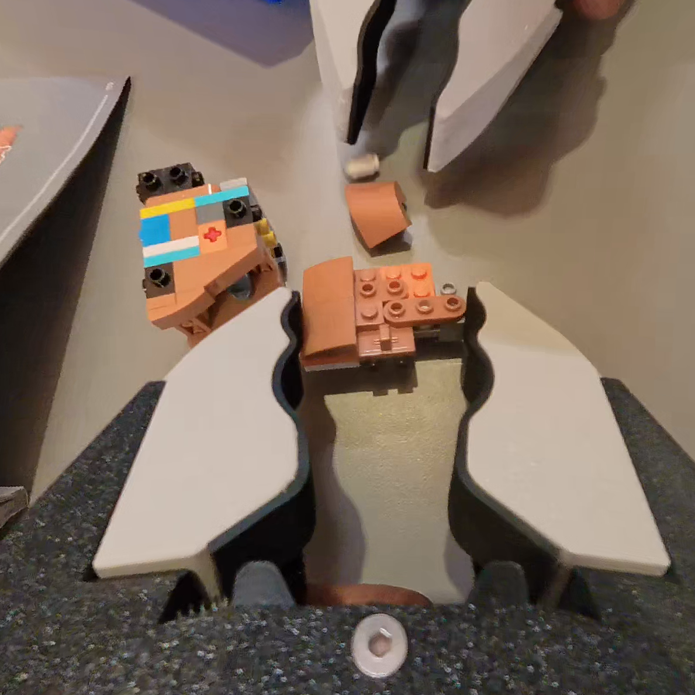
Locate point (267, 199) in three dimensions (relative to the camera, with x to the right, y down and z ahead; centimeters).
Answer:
(-2.9, -5.6, 17.6)

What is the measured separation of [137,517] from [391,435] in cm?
8.8

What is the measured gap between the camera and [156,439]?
0.083 metres

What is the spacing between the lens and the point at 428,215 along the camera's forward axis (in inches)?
6.54

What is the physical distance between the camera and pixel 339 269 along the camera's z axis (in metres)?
0.141

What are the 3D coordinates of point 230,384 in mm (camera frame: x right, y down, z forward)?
(-22, 7, 94)

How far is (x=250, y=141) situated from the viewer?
0.604 ft

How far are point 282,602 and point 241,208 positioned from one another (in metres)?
0.106

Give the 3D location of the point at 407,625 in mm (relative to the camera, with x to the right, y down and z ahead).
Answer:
(7, 30, 53)

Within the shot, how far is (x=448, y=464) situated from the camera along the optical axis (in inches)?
5.62

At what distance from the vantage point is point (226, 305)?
0.155 metres

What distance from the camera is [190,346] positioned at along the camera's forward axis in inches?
6.26

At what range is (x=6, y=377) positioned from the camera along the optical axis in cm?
16.9

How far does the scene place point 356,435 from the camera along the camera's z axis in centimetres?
14.9
